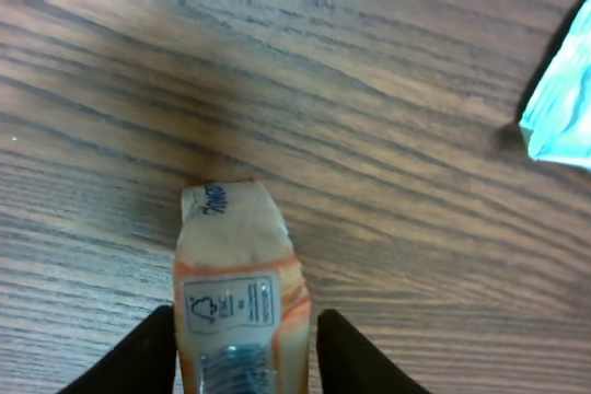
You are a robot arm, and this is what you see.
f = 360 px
* **fingertip-to-teal packet distance (centimetres):** 11.3
* **sideways move to the barcode (centimetres; positive means left):** +0.2
